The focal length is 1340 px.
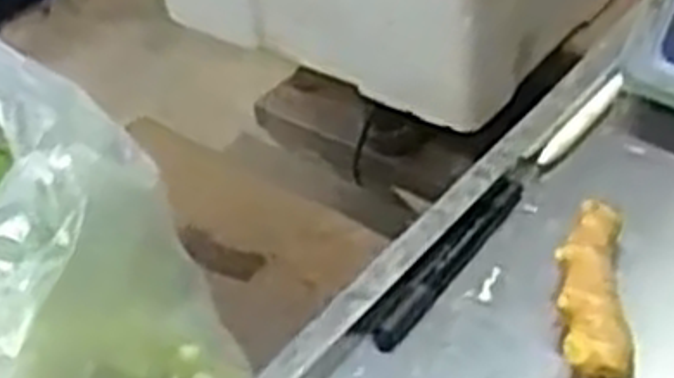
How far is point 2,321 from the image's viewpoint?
63.9 centimetres

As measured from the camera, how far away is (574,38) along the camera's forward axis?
116.8 cm

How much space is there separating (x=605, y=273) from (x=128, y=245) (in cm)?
27.4

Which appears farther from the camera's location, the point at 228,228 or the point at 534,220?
the point at 228,228

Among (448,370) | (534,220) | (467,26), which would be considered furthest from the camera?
(467,26)

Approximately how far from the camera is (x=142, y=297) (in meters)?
0.804

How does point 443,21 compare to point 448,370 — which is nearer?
point 448,370

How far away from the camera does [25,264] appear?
2.200 ft

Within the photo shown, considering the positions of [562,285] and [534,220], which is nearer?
[562,285]

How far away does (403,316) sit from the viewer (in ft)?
2.327

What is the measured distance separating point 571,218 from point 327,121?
601 mm

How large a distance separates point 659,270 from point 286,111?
0.699 meters

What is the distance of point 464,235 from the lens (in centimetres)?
75.0

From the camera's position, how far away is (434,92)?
1.082 metres

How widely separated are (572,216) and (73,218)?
0.907ft

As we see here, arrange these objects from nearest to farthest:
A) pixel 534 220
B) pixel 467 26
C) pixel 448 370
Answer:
pixel 448 370
pixel 534 220
pixel 467 26

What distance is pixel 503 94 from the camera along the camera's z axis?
113.4cm

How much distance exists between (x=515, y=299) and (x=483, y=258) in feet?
0.113

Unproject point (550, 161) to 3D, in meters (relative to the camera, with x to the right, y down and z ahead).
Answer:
(0.129, -0.017, 0.801)

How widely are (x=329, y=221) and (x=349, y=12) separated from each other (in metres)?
0.173

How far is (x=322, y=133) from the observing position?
134.8cm

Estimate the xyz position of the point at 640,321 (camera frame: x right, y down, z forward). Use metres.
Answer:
(0.158, 0.070, 0.691)

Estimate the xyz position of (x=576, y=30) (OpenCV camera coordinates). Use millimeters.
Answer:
(211, -140, 1164)
